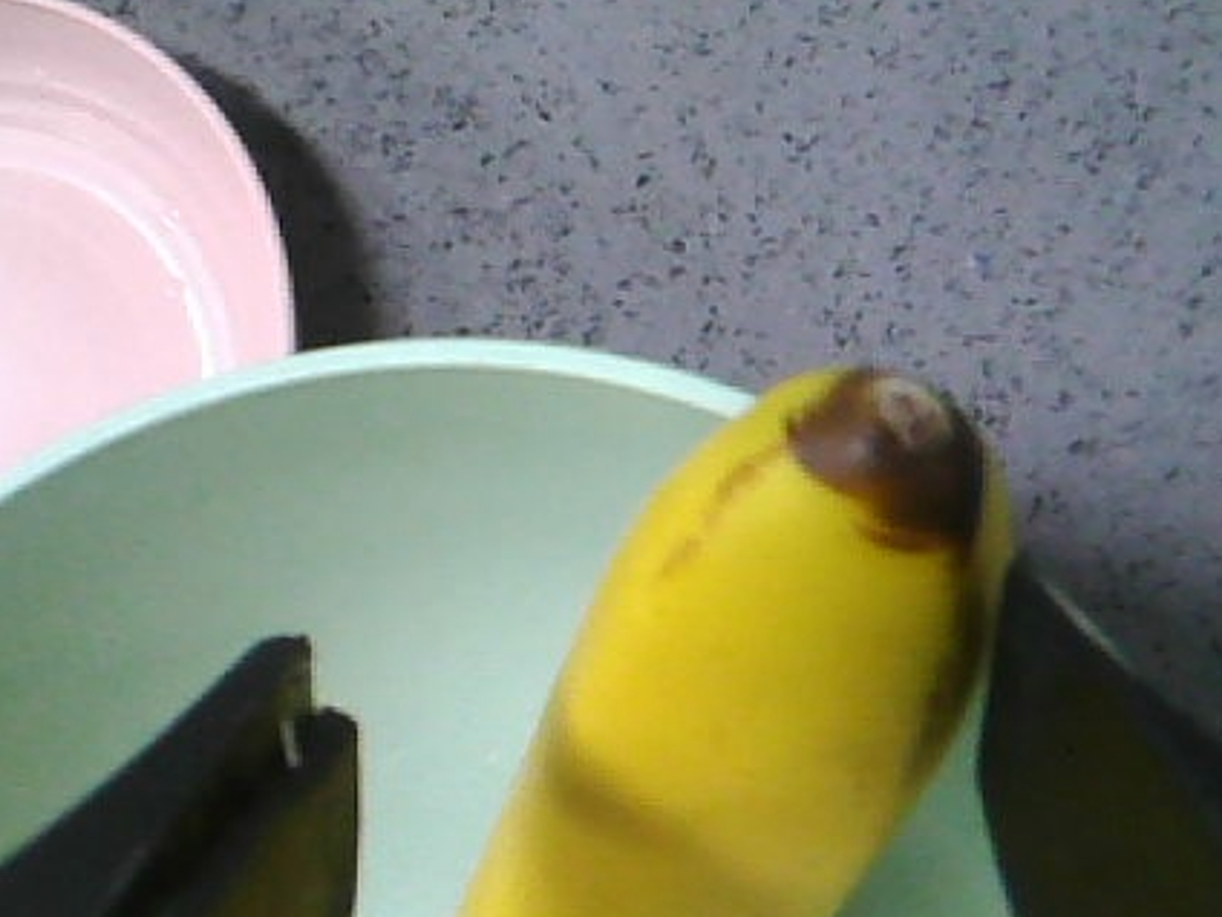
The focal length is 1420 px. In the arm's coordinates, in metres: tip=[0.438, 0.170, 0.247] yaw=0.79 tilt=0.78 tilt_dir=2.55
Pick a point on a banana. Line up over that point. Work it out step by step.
Banana: at (776, 656)
Spot straight below the gripper: (671, 734)
Gap right in the image: about 0.009 m
Gap up in the image: about 0.005 m
Image right, in the arm's axes = (cos(yaw), sin(yaw)) = (cos(0.79), sin(0.79)) = (0.704, 0.710)
Image up, in the arm's axes = (-sin(yaw), cos(yaw)) = (-0.710, 0.704)
Move = gap right * image right + gap up * image up = 0.009 * (0.704, 0.710) + 0.005 * (-0.710, 0.704) = (0.003, 0.010) m
Goal = tip + move = (0.438, 0.170) + (0.003, 0.010) = (0.441, 0.180) m
Length of the move = sqrt(0.003^2 + 0.010^2) = 0.010 m
Already lined up (within 0.02 m)? 0.010 < 0.02, so yes
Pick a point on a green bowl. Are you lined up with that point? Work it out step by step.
Green bowl: at (399, 503)
Spot straight below the gripper: (671, 734)
Gap right in the image: about -0.048 m
Gap up in the image: about 0.040 m
Image right, in the arm's axes = (cos(yaw), sin(yaw)) = (cos(0.79), sin(0.79)) = (0.704, 0.710)
Image up, in the arm's axes = (-sin(yaw), cos(yaw)) = (-0.710, 0.704)
Move = gap right * image right + gap up * image up = -0.048 * (0.704, 0.710) + 0.040 * (-0.710, 0.704) = (-0.062, -0.006) m
Goal = tip + move = (0.438, 0.170) + (-0.062, -0.006) = (0.376, 0.164) m
Length of the move = sqrt((-0.062)^2 + (-0.006)^2) = 0.062 m
Lined up (within 0.02 m)? 0.062 >= 0.02, so no
